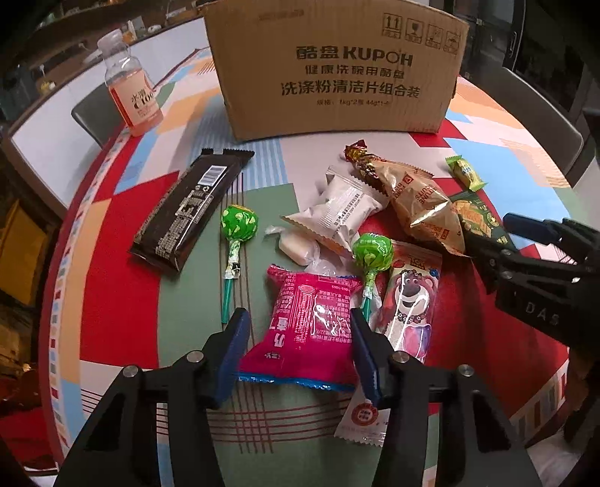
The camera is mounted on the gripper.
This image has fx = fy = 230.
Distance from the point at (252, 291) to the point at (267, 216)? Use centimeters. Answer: 5.8 centimeters
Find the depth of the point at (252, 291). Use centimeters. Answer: 14.1 centimeters
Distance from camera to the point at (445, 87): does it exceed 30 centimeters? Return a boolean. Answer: False
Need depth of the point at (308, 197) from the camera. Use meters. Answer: 0.173 meters
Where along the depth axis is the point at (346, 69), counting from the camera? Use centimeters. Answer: 14.5 centimeters
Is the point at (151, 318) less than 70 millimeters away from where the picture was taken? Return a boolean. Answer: False
